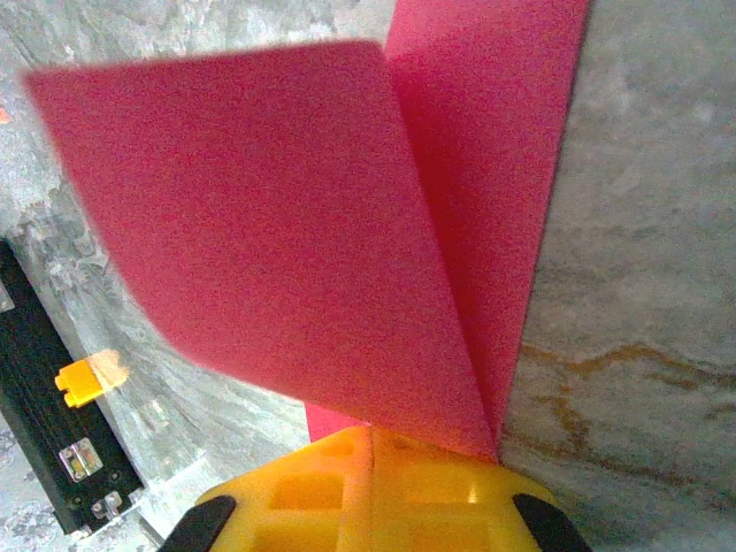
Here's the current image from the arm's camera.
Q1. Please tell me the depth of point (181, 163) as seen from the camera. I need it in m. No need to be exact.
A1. 0.06 meters

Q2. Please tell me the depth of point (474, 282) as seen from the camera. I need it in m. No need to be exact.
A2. 0.06 meters

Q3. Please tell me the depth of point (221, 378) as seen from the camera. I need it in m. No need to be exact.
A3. 0.15 meters

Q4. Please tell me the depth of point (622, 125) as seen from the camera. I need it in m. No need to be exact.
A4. 0.04 meters

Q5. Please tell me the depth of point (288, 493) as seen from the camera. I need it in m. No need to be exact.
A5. 0.07 meters

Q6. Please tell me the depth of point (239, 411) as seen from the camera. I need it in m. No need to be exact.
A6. 0.15 meters

